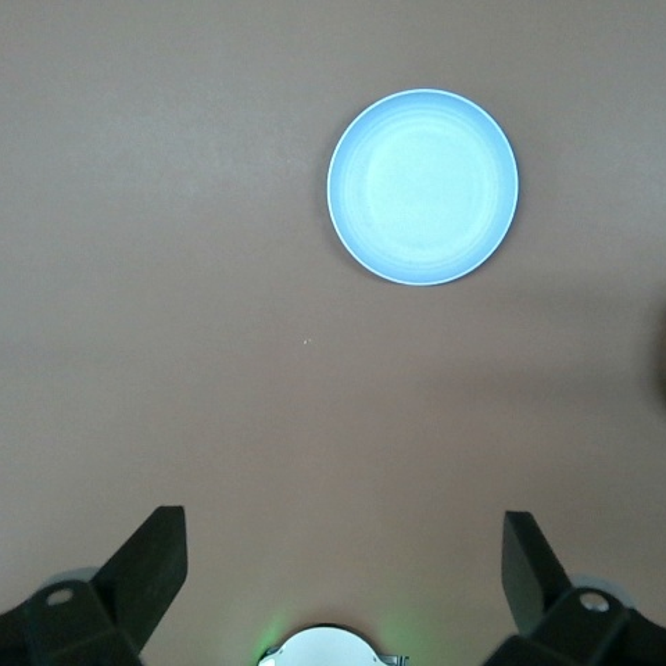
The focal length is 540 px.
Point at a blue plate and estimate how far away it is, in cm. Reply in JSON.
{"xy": [422, 172], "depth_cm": 57.4}
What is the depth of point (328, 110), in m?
0.569
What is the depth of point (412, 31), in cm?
54.9
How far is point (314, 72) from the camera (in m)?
0.562
